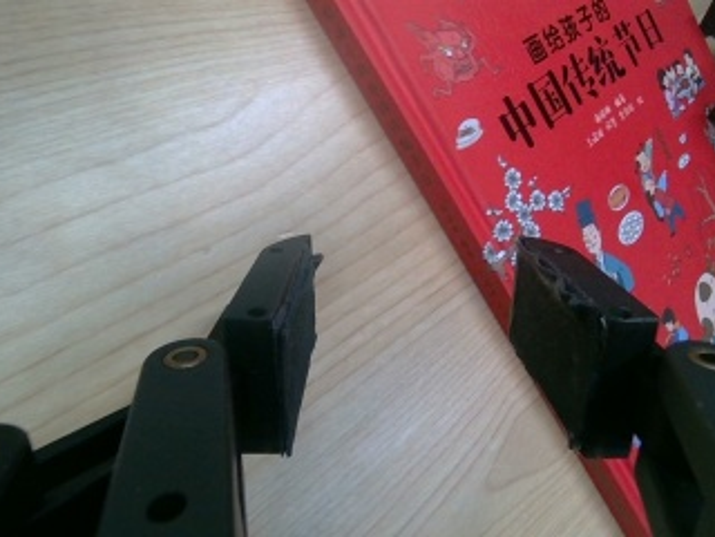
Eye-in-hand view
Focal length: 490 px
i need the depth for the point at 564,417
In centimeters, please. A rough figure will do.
~8 cm
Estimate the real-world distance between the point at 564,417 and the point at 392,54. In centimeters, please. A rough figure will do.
~11 cm
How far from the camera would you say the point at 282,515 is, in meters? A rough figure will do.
~0.12 m
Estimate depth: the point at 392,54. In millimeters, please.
~138 mm
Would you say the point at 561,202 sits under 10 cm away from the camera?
no
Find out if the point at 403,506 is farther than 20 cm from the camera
no
